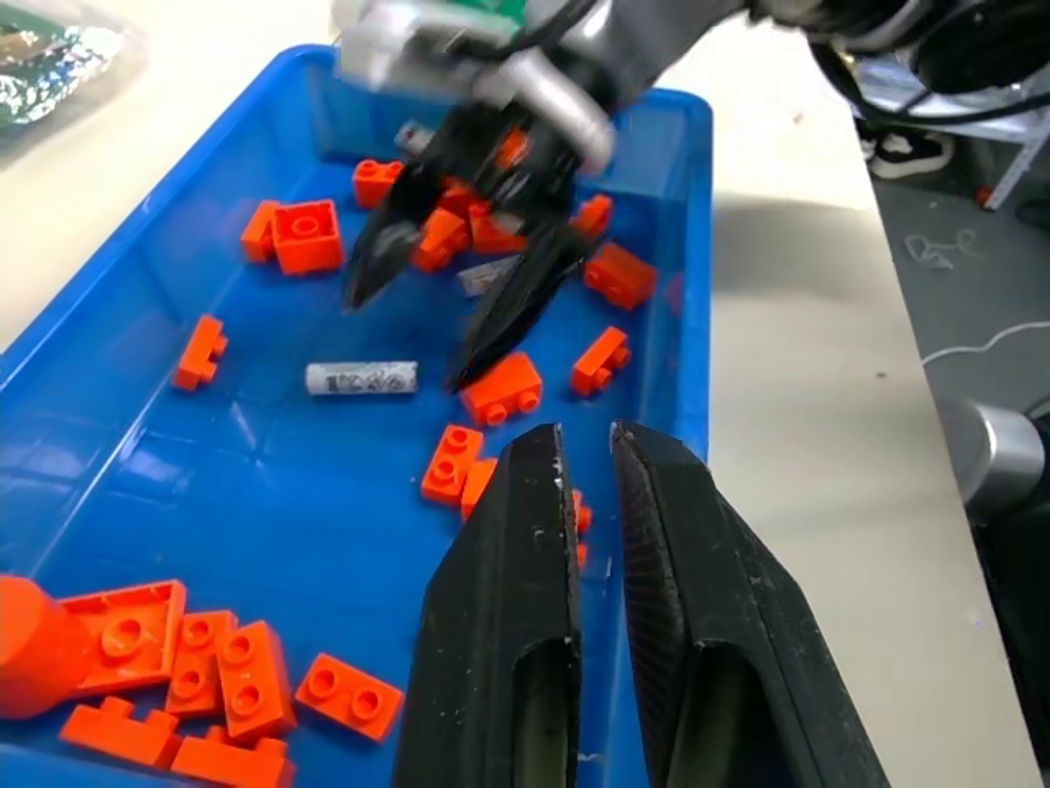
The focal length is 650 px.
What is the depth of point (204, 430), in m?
0.261
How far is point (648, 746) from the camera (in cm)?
7.2
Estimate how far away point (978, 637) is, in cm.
23.3
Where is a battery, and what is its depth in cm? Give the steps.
Location: (363, 378)
Edges: (305, 379), (415, 377)
Size in pixels = sqrt((415 - 305)^2 + (379 - 377)^2) = 110 px
Real size ≈ 4.5 cm
Depth = focal length * real size / size in pixels = 650 * 4.5 / 110 = 26.6 cm
